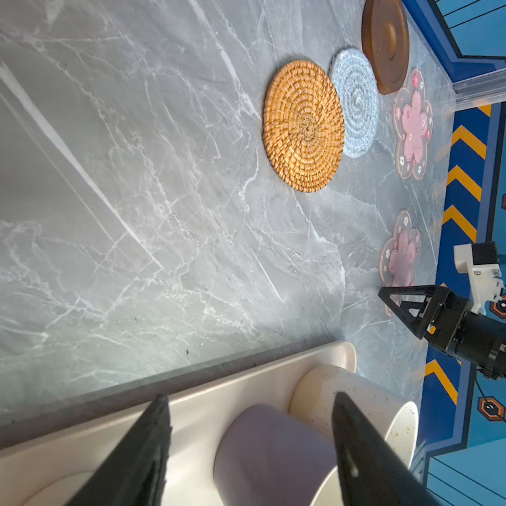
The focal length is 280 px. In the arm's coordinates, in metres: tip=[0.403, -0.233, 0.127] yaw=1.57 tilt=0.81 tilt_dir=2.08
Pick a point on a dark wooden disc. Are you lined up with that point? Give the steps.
Dark wooden disc: pixel (384, 30)
Spot straight below the gripper: (127, 321)
Offset right in the image ≈ 0.310 m
Offset up in the image ≈ 0.270 m
Image right, in the arm's axes = (cos(yaw), sin(yaw)) = (cos(1.57), sin(1.57)) = (0.001, 1.000)
Image up, in the arm's axes = (-sin(yaw), cos(yaw)) = (-1.000, 0.001)
Move = offset right * image right + offset up * image up = 0.310 * (0.001, 1.000) + 0.270 * (-1.000, 0.001) = (-0.270, 0.310) m
Goal = tip + move = (0.403, -0.233) + (-0.270, 0.310) = (0.133, 0.077) m
Length of the move = sqrt((-0.270)^2 + 0.310^2) = 0.411 m
Lined up (within 0.02 m)? 0.411 >= 0.02, so no
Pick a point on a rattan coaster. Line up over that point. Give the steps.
Rattan coaster: pixel (302, 118)
Spot straight below the gripper: (127, 321)
Offset right in the image ≈ 0.157 m
Offset up in the image ≈ 0.143 m
Image right, in the arm's axes = (cos(yaw), sin(yaw)) = (cos(1.57), sin(1.57)) = (0.001, 1.000)
Image up, in the arm's axes = (-sin(yaw), cos(yaw)) = (-1.000, 0.001)
Move = offset right * image right + offset up * image up = 0.157 * (0.001, 1.000) + 0.143 * (-1.000, 0.001) = (-0.143, 0.157) m
Goal = tip + move = (0.403, -0.233) + (-0.143, 0.157) = (0.260, -0.076) m
Length of the move = sqrt((-0.143)^2 + 0.157^2) = 0.212 m
Lined up to begin with (within 0.02 m)? 0.212 >= 0.02, so no
